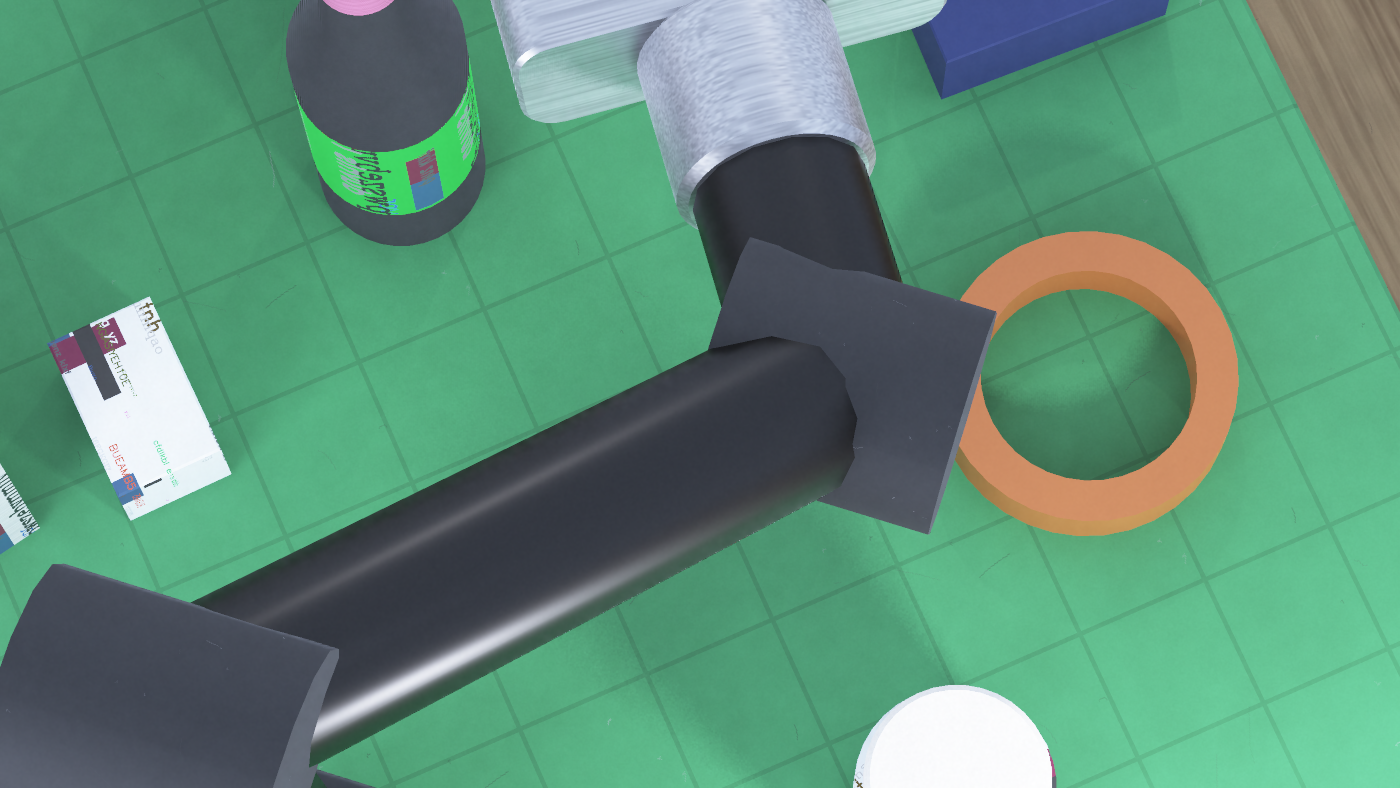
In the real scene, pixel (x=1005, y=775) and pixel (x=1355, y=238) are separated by 0.27 m, point to point.
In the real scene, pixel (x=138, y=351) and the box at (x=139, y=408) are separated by 0.02 m, point to point.
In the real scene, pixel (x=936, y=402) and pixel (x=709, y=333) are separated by 0.37 m, point to point.
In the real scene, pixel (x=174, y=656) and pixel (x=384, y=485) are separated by 0.52 m, point to point.
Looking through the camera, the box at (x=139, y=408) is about 1.72 m away.
